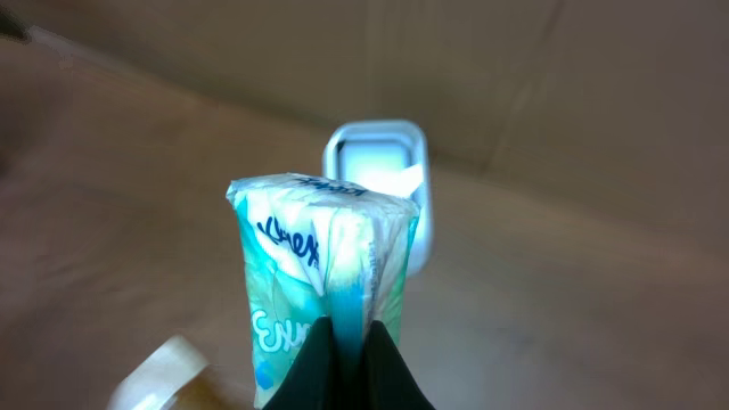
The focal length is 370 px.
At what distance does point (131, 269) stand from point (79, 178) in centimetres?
15.1

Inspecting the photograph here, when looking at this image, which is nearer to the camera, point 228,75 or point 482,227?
point 482,227

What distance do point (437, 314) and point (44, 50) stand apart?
26.68 inches

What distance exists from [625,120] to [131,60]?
24.01 inches

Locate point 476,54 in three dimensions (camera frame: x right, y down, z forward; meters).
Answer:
(0.098, -0.126, 0.311)

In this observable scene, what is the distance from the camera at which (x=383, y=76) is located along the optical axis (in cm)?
37.1

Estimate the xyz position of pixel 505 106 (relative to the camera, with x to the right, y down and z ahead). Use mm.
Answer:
(133, -89, 341)

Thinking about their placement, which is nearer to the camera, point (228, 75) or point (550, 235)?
point (550, 235)

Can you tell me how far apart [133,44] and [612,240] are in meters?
0.632

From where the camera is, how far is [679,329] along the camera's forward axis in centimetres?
32.8

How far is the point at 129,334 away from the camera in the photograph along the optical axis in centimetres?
33.9

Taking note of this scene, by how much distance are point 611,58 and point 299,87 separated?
0.307 meters

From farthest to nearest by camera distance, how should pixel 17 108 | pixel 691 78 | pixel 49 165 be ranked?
pixel 17 108 > pixel 49 165 > pixel 691 78

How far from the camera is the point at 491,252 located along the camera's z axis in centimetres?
37.1

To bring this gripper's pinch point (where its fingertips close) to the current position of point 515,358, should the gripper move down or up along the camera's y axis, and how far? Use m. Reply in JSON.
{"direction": "down", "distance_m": 0.101}

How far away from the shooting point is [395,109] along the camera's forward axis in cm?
39.9

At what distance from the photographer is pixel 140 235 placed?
1.283 feet

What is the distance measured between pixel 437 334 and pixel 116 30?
0.550m

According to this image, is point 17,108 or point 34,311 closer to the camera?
point 34,311

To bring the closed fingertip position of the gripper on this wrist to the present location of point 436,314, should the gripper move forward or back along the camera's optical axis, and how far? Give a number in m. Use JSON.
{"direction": "forward", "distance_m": 0.247}

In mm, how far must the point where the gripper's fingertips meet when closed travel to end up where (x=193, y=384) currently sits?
271

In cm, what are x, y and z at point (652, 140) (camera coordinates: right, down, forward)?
(24.6, -5.3, 30.9)

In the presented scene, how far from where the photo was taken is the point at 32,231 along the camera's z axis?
0.397 meters

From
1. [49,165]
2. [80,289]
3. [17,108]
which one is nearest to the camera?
[80,289]

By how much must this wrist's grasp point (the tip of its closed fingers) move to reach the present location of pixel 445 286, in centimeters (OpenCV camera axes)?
(8.2, 4.5, 26.0)

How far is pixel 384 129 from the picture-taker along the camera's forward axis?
1.100 feet

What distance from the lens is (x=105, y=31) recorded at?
1.634 ft
